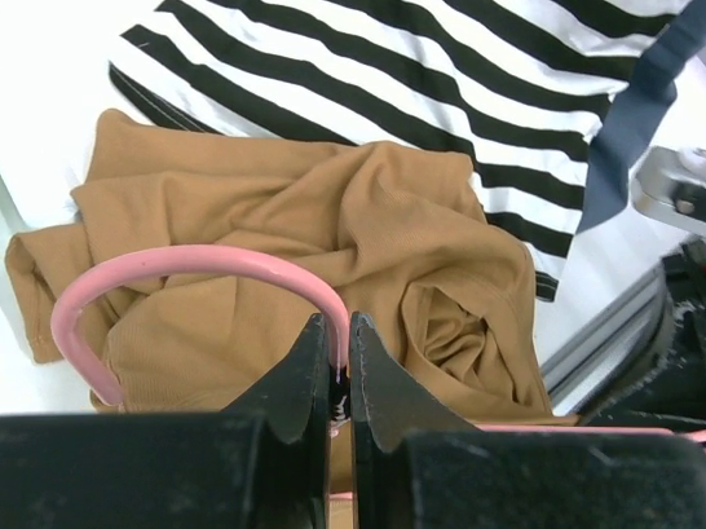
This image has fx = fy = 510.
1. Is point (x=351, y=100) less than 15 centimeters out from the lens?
no
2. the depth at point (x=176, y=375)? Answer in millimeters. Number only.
244
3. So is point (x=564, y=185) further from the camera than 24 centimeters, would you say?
yes
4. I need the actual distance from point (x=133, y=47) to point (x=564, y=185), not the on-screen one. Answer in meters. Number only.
0.321
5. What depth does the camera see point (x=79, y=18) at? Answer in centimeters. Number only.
34.3
